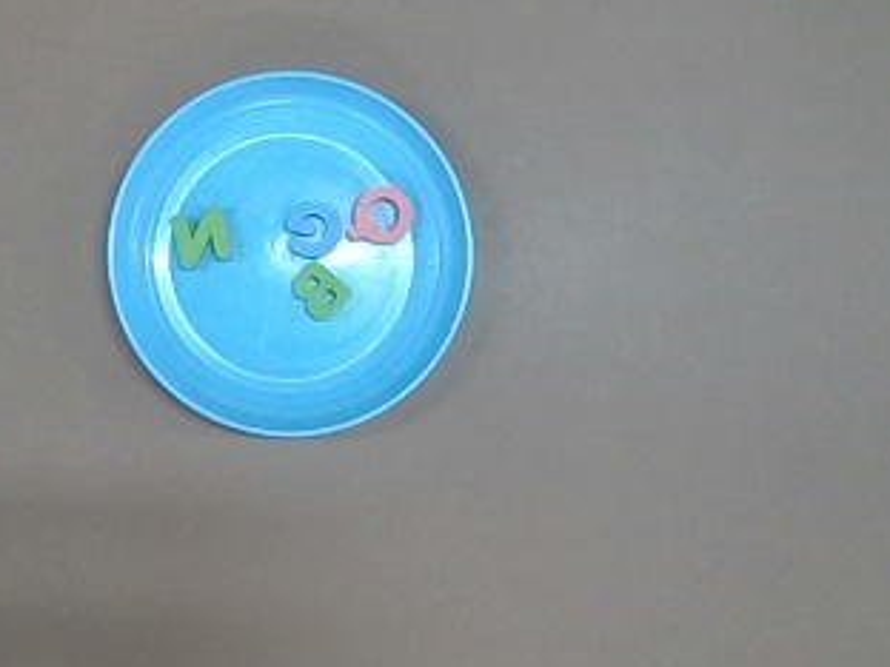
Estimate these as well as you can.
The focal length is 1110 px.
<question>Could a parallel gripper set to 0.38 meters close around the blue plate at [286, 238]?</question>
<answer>yes</answer>
